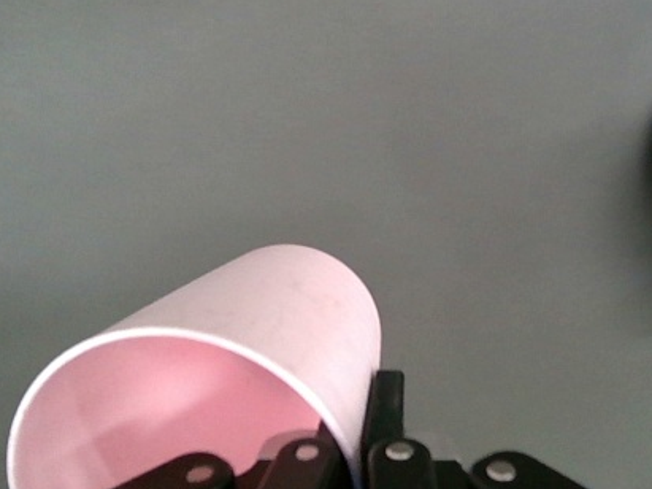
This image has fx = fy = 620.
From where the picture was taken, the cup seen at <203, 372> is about 18.8 centimetres away.
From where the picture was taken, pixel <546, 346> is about 59.2 centimetres away.
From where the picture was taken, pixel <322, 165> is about 53.3 centimetres away.
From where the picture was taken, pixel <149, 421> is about 17.5 centimetres away.
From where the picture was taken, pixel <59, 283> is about 57.5 centimetres away.
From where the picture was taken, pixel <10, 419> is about 62.2 centimetres away.
